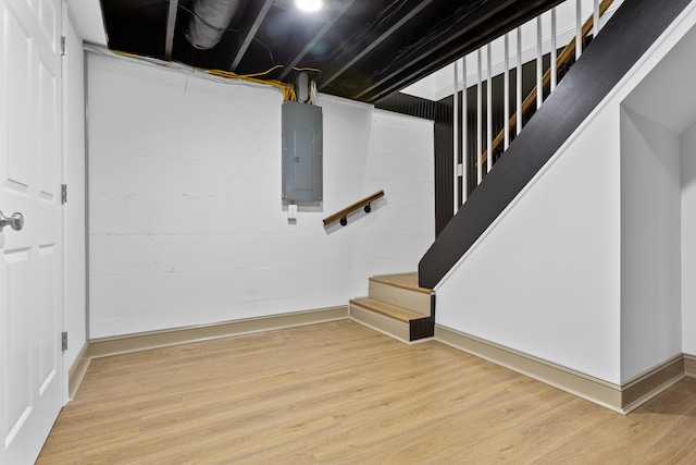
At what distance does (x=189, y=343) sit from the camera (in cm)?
279

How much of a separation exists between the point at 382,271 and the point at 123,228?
240 cm

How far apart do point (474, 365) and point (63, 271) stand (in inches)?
95.1

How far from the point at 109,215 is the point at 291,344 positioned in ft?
5.37

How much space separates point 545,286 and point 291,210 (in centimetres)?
209

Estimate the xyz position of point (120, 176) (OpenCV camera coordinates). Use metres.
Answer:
(-1.66, -0.40, 2.57)

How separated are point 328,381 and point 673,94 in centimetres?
238

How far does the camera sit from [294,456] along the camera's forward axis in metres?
1.41

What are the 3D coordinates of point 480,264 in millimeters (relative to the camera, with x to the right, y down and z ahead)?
(926, 221, 2479)

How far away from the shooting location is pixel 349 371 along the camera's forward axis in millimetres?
2236

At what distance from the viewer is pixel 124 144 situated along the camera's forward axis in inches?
101

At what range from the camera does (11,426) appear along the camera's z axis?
1169mm

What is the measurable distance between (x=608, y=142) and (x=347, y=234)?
231 centimetres

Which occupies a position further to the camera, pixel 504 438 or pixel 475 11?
pixel 475 11

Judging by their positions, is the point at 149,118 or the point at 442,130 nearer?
the point at 149,118

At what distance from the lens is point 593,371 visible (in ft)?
5.97

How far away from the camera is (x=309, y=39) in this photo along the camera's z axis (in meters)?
2.60

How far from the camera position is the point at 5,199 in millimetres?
1143

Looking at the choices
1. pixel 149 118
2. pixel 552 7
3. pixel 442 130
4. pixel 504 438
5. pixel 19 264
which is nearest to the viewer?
pixel 19 264

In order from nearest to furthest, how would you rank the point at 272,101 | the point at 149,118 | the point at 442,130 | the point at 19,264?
the point at 19,264, the point at 149,118, the point at 272,101, the point at 442,130

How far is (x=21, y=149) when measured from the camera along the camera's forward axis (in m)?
1.27

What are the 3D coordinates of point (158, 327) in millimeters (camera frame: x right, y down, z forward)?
(-1452, 724, 2705)

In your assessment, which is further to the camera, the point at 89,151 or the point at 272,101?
the point at 272,101
